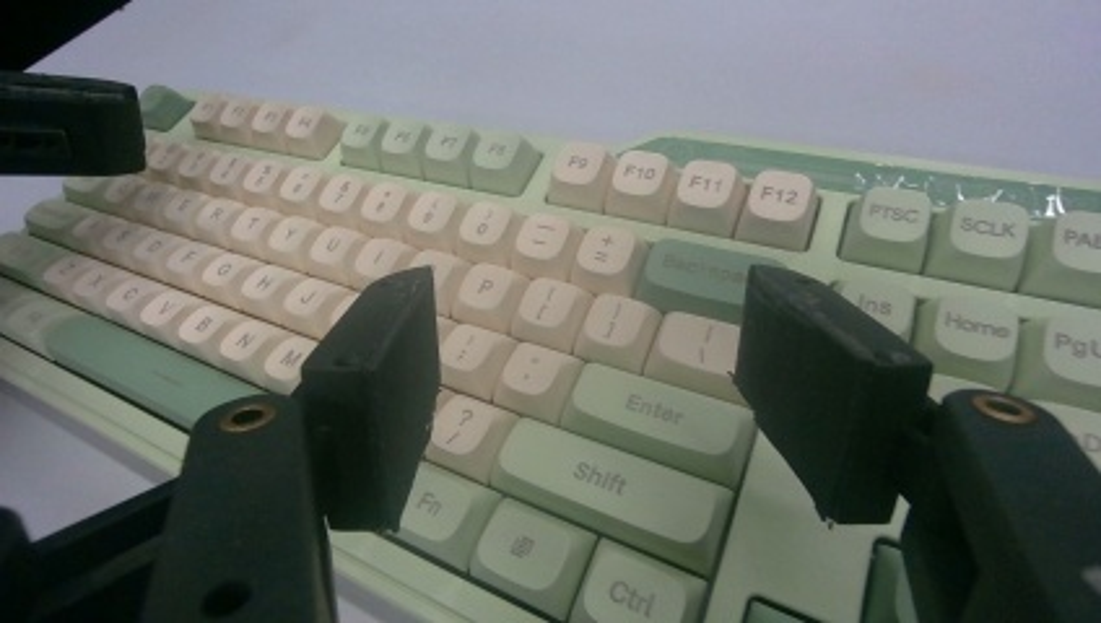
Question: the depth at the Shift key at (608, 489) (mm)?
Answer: 117 millimeters

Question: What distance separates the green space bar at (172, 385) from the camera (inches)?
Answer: 6 inches

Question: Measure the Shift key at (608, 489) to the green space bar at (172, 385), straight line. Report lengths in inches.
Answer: 5 inches

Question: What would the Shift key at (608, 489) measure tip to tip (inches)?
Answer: 2 inches

